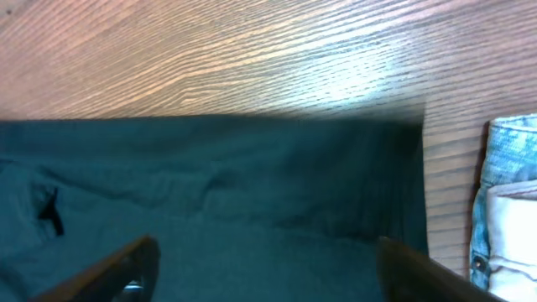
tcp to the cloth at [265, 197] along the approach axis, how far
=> Approximately 13.5 cm
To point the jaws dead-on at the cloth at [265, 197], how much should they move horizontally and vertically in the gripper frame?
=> 0.1 cm left, 7.0 cm down
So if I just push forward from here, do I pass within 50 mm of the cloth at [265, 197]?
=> Nope
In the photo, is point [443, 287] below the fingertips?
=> Yep
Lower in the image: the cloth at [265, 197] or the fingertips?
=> The fingertips
